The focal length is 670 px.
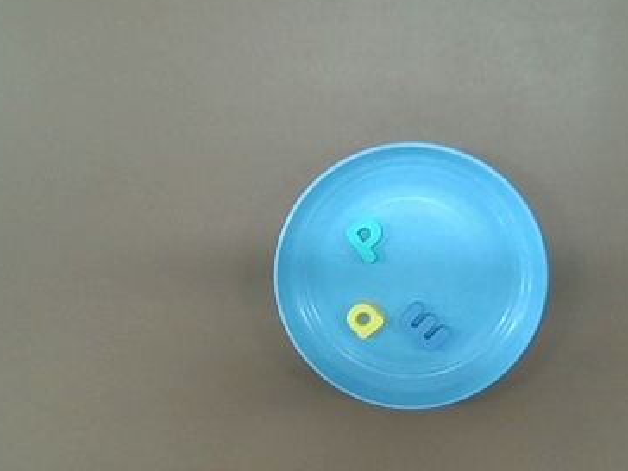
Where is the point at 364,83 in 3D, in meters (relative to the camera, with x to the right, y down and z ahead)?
(0.037, -0.110, 0.494)

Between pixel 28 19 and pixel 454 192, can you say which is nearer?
pixel 454 192

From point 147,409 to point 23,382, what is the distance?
0.111 meters

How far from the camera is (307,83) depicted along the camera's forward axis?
500 millimetres

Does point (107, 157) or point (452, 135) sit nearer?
point (452, 135)

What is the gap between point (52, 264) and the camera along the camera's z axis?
550mm

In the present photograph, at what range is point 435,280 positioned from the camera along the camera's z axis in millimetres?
499

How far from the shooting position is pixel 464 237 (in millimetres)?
492

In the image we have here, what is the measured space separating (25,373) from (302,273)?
261 millimetres

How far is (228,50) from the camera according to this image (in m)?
0.506

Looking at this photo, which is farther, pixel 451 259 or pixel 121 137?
pixel 121 137

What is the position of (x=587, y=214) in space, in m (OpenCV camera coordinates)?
(0.200, -0.015, 0.482)

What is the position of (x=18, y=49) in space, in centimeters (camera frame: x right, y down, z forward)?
(-22.6, -14.2, 53.1)

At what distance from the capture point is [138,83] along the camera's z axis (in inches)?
20.47

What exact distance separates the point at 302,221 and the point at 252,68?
0.391 ft

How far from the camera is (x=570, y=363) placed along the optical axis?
0.497m

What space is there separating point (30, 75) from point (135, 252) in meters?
0.157

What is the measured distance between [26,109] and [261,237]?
0.685 feet

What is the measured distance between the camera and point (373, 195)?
1.633ft

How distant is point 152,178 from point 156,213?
2.7 cm

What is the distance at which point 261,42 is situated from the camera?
0.502m
